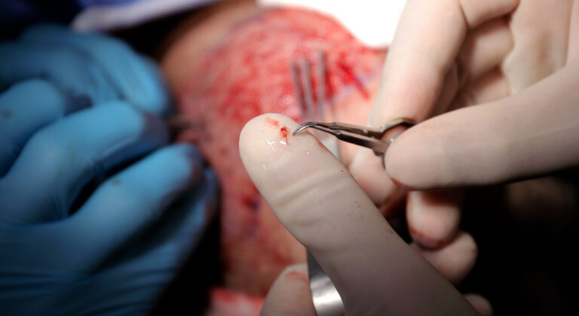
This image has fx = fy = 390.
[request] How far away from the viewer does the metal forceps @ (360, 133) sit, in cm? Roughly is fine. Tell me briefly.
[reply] From where the picture was taken, the metal forceps @ (360, 133) is about 14 cm away.
